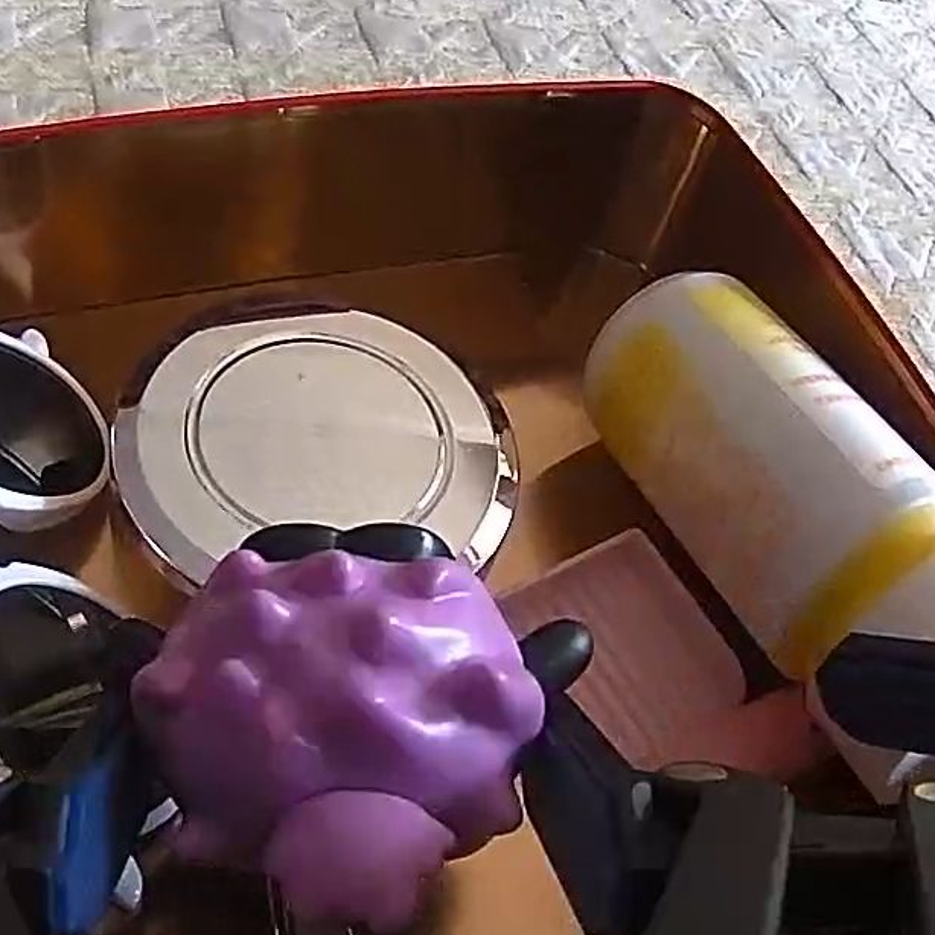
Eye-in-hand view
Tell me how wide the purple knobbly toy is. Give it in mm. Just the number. 44
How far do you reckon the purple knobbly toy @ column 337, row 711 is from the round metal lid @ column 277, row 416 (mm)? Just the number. 93
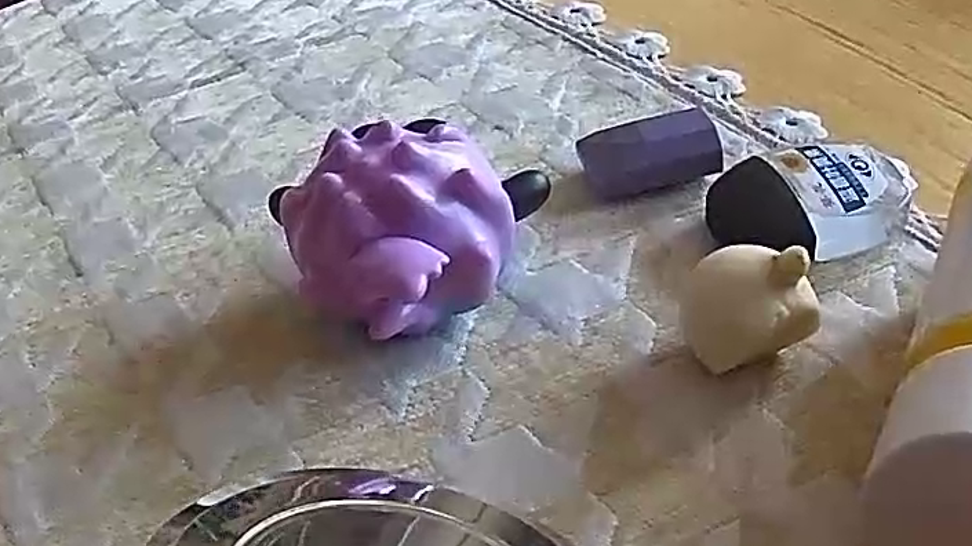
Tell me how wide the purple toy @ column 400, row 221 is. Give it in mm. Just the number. 46
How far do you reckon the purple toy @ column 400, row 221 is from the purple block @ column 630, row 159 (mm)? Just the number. 82
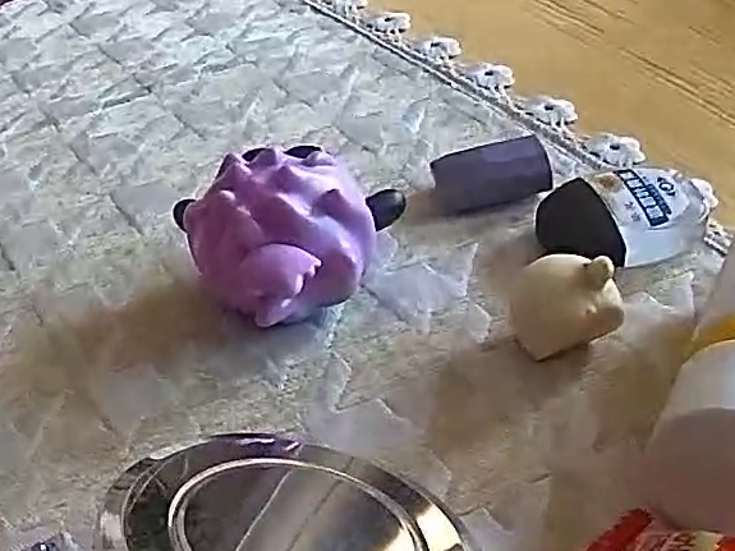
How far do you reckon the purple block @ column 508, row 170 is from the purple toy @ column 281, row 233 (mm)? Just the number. 91
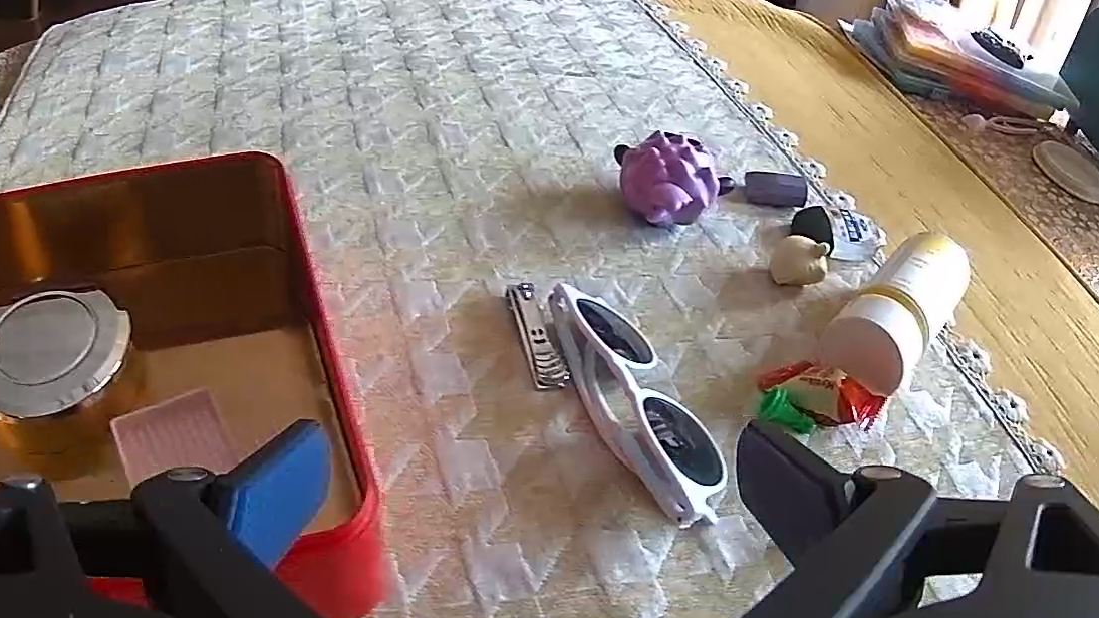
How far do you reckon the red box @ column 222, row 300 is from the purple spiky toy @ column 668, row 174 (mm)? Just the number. 223
